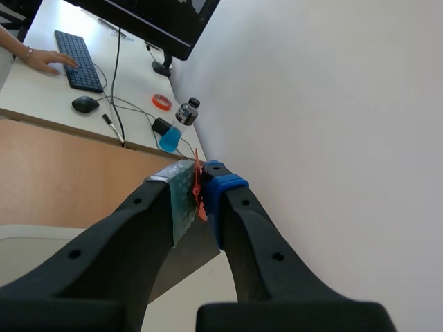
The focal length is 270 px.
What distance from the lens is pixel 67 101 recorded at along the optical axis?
0.874 m

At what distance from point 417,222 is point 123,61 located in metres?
1.304

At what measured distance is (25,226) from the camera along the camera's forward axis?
0.347 meters

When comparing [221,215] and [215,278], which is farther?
[215,278]

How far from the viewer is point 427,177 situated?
1.718 feet

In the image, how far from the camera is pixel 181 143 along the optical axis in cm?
108.5

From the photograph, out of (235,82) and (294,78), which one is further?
(235,82)

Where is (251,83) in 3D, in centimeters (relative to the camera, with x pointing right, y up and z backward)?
(9.5, 29.7, -100.1)

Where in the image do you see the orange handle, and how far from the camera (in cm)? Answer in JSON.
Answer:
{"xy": [198, 189], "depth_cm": 12.7}

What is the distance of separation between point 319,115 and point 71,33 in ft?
3.749

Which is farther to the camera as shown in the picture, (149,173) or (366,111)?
(149,173)

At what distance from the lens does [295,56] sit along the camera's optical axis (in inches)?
33.59

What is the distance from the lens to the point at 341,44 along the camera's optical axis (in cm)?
72.8

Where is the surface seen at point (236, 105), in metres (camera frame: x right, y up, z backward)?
(0.043, 0.230, -1.047)

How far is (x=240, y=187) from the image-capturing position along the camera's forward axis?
0.340ft

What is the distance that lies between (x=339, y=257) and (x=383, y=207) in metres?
0.156

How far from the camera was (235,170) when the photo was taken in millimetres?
984

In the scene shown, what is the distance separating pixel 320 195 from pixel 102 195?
570 millimetres
